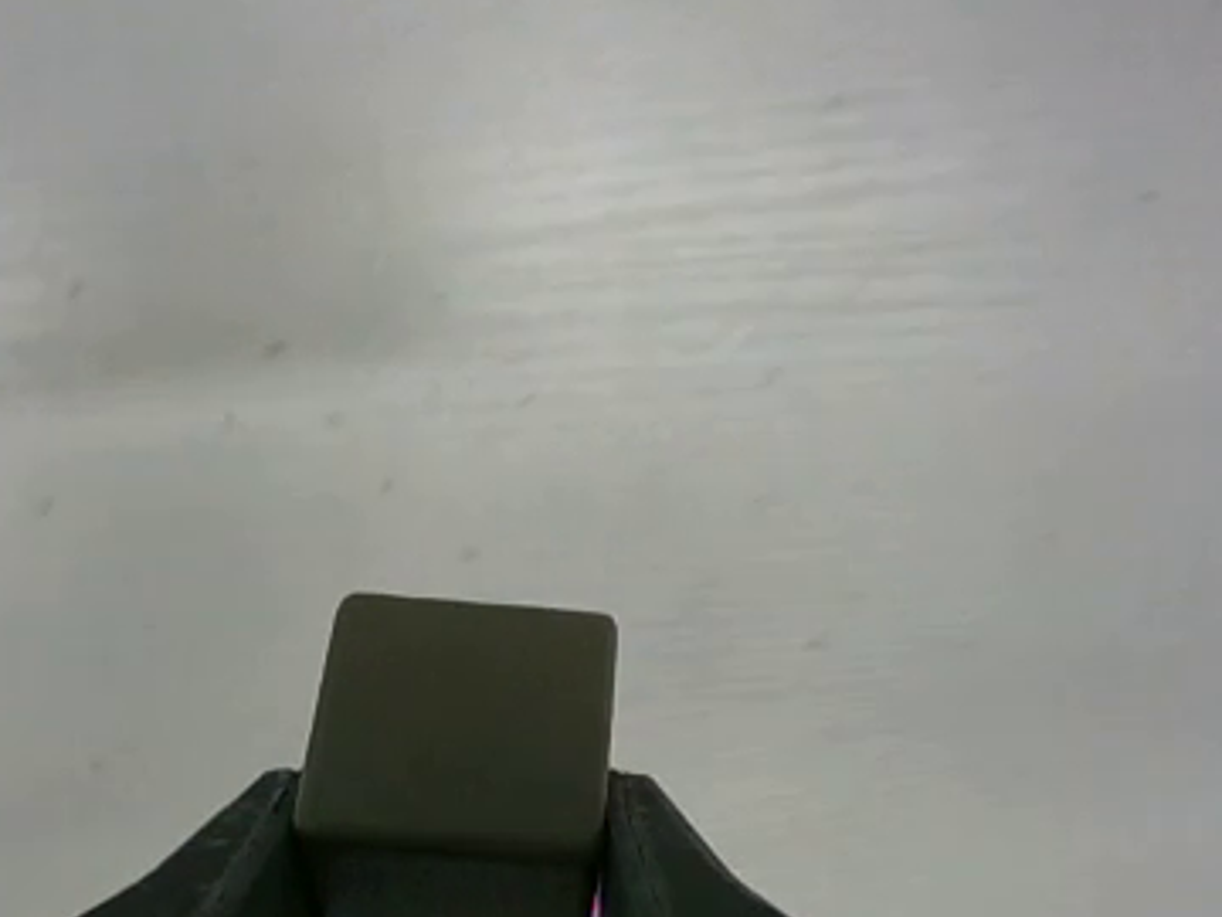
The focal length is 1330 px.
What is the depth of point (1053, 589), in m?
0.285
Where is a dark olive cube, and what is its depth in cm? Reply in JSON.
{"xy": [453, 789], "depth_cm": 13.6}
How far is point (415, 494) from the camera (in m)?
0.250
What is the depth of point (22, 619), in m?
0.250
